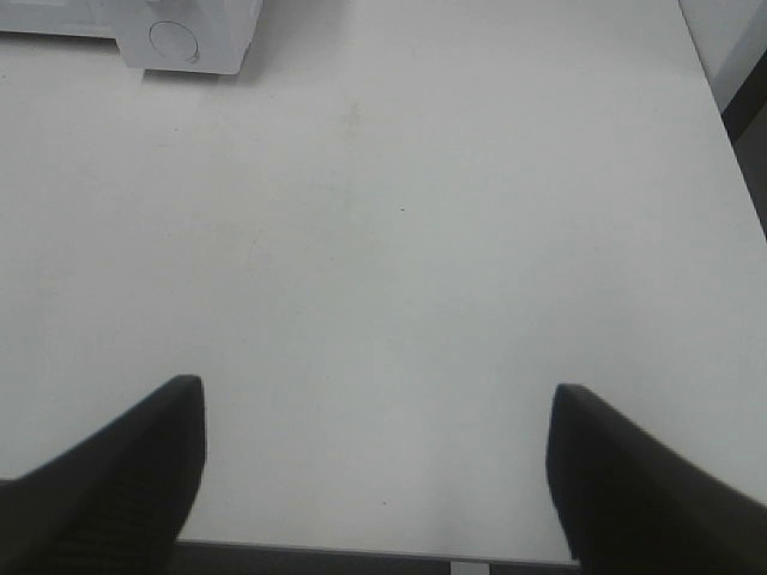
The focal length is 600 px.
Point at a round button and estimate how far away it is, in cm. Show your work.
Position in the image: (171, 38)
Edge pixels: (150, 37), (197, 45)
Apparent span = sqrt((197 - 150)^2 + (45 - 37)^2) = 48 px
Real span ≈ 3.4 cm
Depth = focal length * real span / apparent span = 600 * 3.4 / 48 = 42.5 cm
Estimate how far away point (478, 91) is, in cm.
50.2
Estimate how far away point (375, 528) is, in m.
0.326
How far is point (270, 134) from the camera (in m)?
0.469
